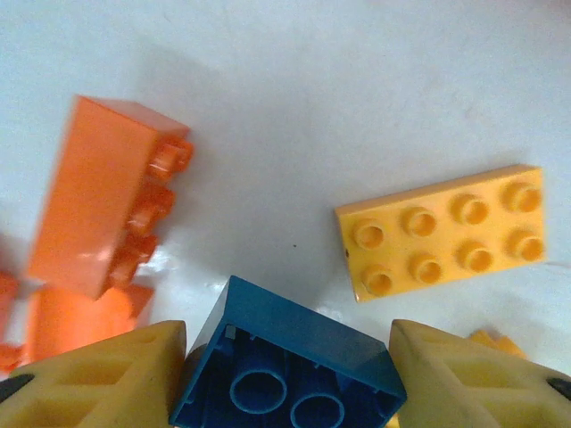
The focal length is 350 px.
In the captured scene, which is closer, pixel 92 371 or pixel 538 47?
pixel 92 371

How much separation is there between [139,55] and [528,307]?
15.8 centimetres

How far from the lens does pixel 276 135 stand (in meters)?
0.110

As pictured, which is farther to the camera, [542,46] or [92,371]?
[542,46]

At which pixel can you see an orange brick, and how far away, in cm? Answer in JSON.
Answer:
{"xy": [103, 209], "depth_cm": 8.3}

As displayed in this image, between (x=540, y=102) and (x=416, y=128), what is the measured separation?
0.130 feet

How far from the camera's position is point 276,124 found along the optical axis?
4.29 inches

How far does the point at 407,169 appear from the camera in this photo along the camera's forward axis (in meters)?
0.114

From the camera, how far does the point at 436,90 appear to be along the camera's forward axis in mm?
107

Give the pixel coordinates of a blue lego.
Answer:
(285, 370)

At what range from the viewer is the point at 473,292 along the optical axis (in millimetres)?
126

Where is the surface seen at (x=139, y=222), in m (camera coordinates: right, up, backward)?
(-0.036, -0.002, -0.087)

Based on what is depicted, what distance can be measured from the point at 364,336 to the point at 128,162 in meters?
0.075

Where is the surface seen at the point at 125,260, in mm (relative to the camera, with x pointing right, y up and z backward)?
(-42, -12, -92)

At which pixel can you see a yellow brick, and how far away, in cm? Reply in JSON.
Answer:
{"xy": [442, 234], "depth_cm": 11.0}

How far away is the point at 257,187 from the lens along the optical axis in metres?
0.114

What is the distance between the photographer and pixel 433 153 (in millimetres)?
112

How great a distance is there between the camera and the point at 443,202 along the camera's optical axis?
0.107 meters

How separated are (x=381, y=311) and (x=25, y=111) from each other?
5.28 inches
